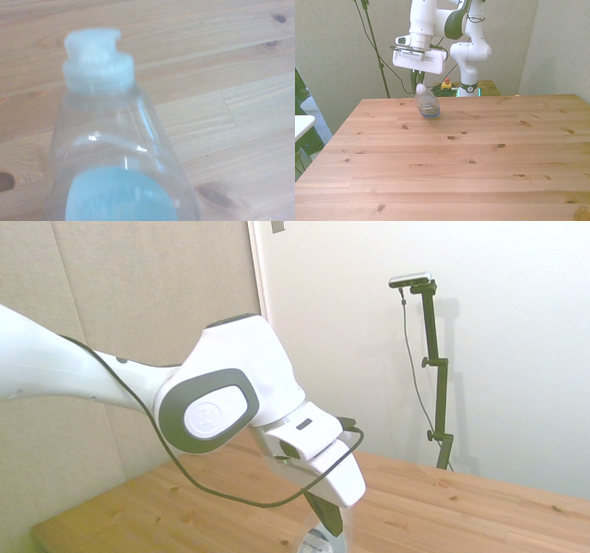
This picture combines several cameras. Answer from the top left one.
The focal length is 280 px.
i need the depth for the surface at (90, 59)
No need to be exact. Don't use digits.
Thirty-one centimetres
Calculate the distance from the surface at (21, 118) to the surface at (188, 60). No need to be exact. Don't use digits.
Twenty centimetres
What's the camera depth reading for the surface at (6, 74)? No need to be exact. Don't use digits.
Thirty centimetres
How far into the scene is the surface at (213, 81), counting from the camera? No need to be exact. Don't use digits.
Thirty-three centimetres
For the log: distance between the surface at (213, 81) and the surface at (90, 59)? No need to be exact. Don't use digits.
Fourteen centimetres
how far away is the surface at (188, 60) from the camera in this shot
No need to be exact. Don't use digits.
Thirty-four centimetres
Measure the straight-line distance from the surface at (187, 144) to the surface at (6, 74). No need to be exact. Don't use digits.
Twenty-one centimetres
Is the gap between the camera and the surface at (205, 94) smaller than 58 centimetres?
Yes
